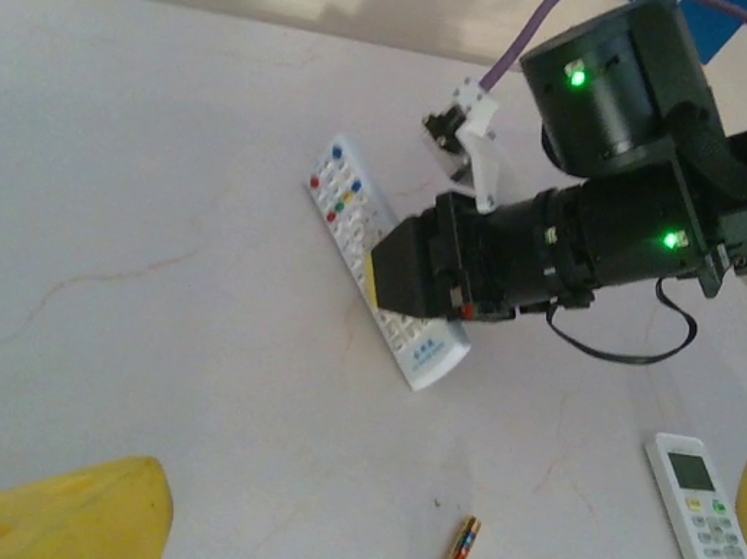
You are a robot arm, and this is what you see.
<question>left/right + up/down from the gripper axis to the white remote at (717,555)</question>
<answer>The in-plane displacement from the gripper axis to the white remote at (717,555) amounts to 17.7cm right and 25.5cm down.</answer>
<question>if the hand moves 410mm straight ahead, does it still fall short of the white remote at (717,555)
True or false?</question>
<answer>false</answer>
